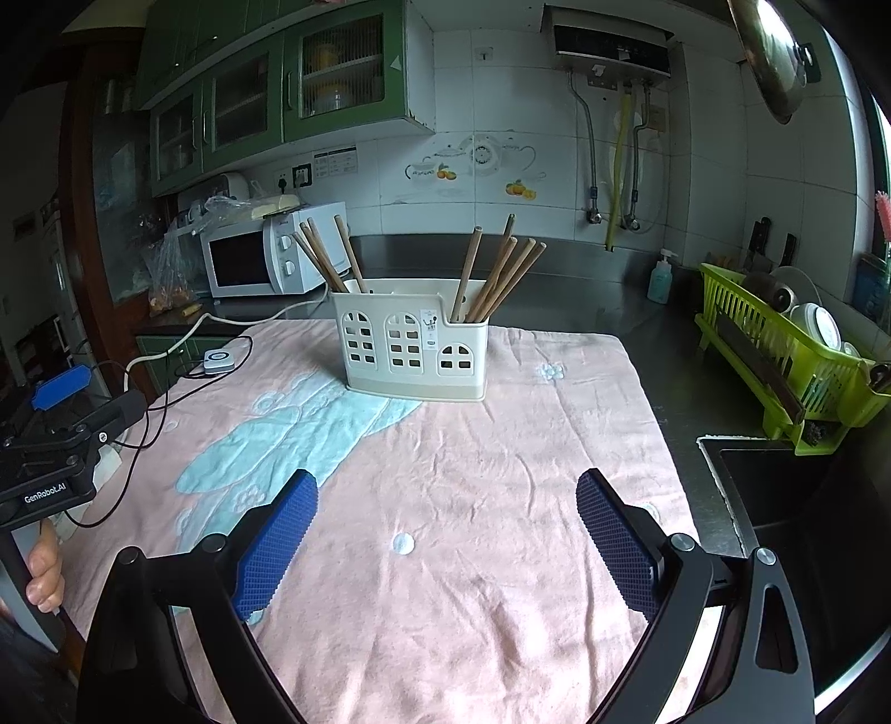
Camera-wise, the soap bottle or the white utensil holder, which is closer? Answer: the white utensil holder
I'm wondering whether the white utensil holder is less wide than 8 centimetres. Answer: no
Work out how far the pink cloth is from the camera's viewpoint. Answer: roughly 20.6 centimetres
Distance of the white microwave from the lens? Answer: roughly 87.8 centimetres
